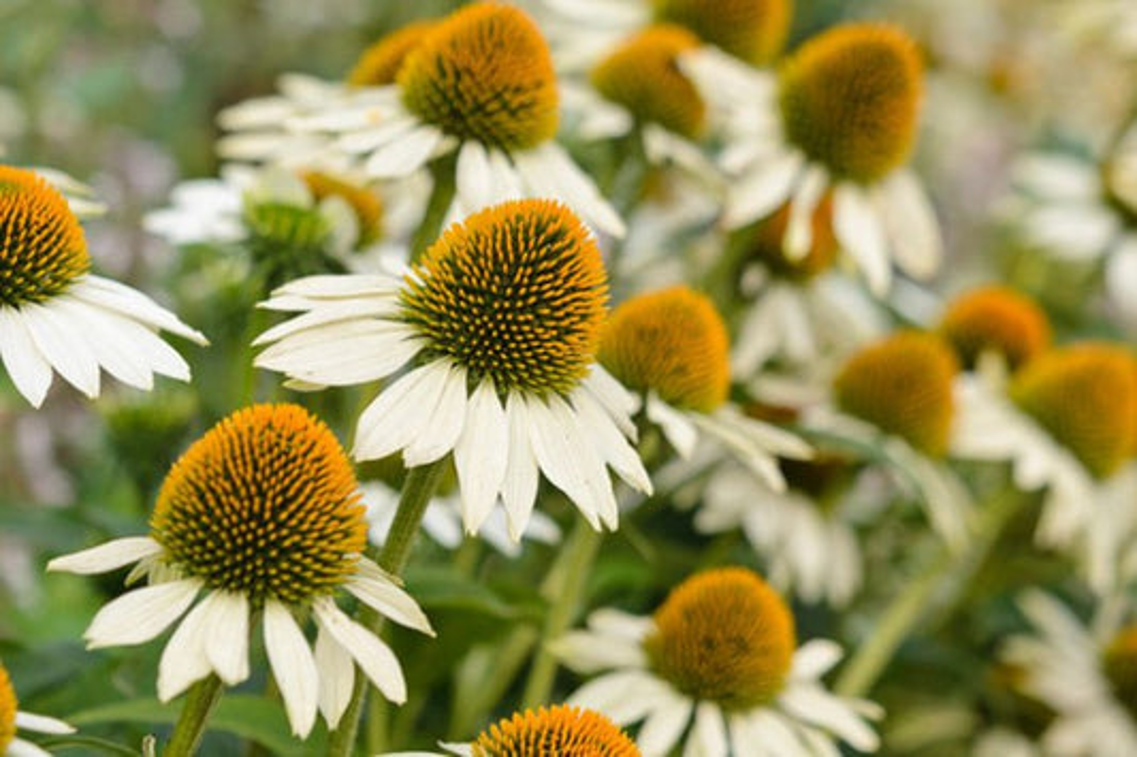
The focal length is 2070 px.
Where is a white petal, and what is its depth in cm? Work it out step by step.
Location: (483, 455)
Edge pixels: (474, 532), (489, 380)
Size in pixels = √((489 − 474)² + (532 − 380)²) = 153 px
Actual size ≈ 2.6 cm
Distance from the camera = focal length × actual size ÷ size in pixels = 2070 × 2.6 ÷ 153 = 35.2 cm
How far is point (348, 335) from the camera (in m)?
0.367
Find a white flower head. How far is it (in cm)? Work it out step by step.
Location: (478, 363)
Edge pixels: (295, 282), (632, 431)
Size in pixels = √((632 − 295)² + (431 − 282)²) = 368 px
Actual size ≈ 6.7 cm
Distance from the camera = focal length × actual size ÷ size in pixels = 2070 × 6.7 ÷ 368 = 37.7 cm
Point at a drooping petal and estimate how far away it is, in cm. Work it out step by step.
Location: (291, 668)
Edge pixels: (274, 600), (308, 732)
Size in pixels = √((308 − 274)² + (732 − 600)²) = 136 px
Actual size ≈ 2.2 cm
Distance from the camera = focal length × actual size ÷ size in pixels = 2070 × 2.2 ÷ 136 = 33.5 cm
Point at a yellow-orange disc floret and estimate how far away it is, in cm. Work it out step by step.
Location: (263, 508)
Edge pixels: (158, 502), (363, 512)
Size in pixels = √((363 − 158)² + (512 − 502)²) = 205 px
Actual size ≈ 3.4 cm
Distance from the camera = focal length × actual size ÷ size in pixels = 2070 × 3.4 ÷ 205 = 34.3 cm
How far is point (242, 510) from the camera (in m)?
0.342
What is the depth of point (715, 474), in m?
0.544
